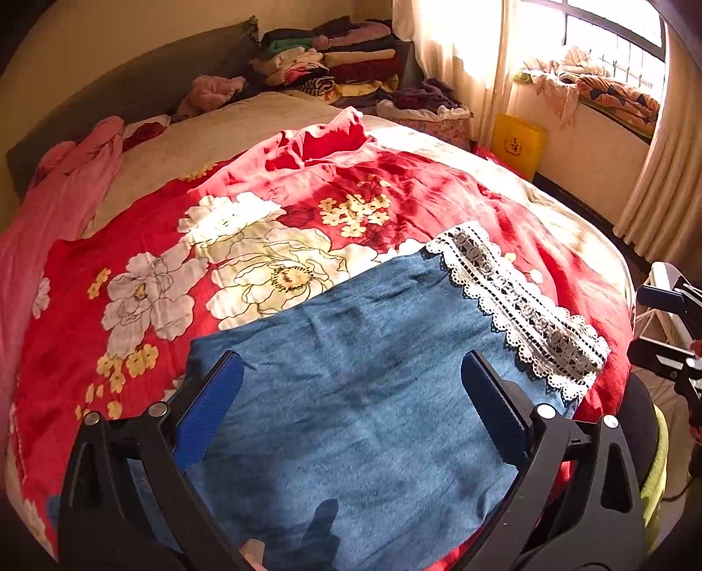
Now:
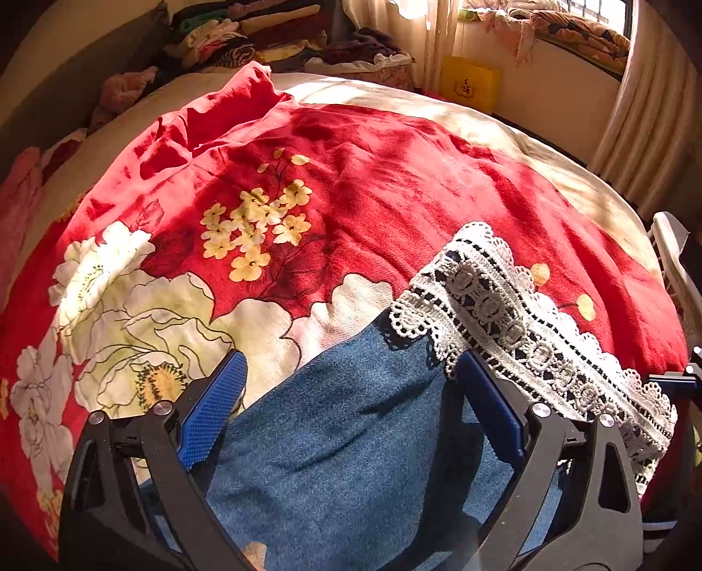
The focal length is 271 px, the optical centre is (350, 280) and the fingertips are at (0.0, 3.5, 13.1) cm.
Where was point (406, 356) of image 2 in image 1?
[430, 260]
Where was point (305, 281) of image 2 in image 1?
[385, 240]
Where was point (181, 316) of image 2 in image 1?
[309, 247]
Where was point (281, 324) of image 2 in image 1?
[372, 255]
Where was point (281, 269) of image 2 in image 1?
[372, 234]
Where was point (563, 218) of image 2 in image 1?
[536, 235]
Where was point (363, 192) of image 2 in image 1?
[419, 205]
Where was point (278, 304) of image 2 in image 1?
[370, 247]
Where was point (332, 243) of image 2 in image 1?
[401, 226]
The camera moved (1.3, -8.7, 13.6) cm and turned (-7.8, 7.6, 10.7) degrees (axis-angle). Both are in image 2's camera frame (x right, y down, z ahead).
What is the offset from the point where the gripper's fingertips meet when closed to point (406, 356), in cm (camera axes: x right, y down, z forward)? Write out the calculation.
Same point in image 1: (430, 260)
Lens distortion: small
Without the rotation = (430, 260) rotated by (7.8, -7.6, -10.7) degrees = (385, 212)
Parallax in y = 212 - 356 = -144 px
Pixels from centre = 212 - 280 = -68 px
Depth = (focal length · move down - pixels from centre · move ahead) / parallax = (271 · (-8.7) - (-68) · 13.6) / (-144) = (-2357.7 - (-924.8)) / (-144) = -1432.9 / (-144) = 10.0 cm
Right of the camera ≈ 2.2 cm
Down from the camera ≈ 2.9 cm
From the fingertips = (right, down, depth) - fingertips = (2.2, 2.9, 10.0) - (0.0, 3.5, 13.1) = (2.2, -0.6, -3.1) cm
Between the fingers? maybe
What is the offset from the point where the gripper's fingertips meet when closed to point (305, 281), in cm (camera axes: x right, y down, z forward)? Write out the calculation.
Same point in image 1: (385, 240)
Lens distortion: small
Without the rotation = (385, 240) rotated by (7.8, -7.6, -10.7) degrees = (338, 199)
Parallax in y = 199 - 281 = -82 px
Pixels from centre = 199 - 280 = -81 px
Depth = (focal length · move down - pixels from centre · move ahead) / parallax = (271 · (-8.7) - (-81) · 13.6) / (-82) = (-2357.7 - (-1101.6)) / (-82) = -1256.1 / (-82) = 15.3 cm
Right of the camera = (x - centre x) · depth / focal length = (305 - 350) · 15.3 / 271 = -2.5 cm
Down from the camera = (y - centre y) · depth / focal length = (281 - 280) · 15.3 / 271 = 0.1 cm
From the fingertips = (right, down, depth) - fingertips = (-2.5, 0.1, 15.3) - (0.0, 3.5, 13.1) = (-2.5, -3.4, 2.2) cm
Between the fingers? no
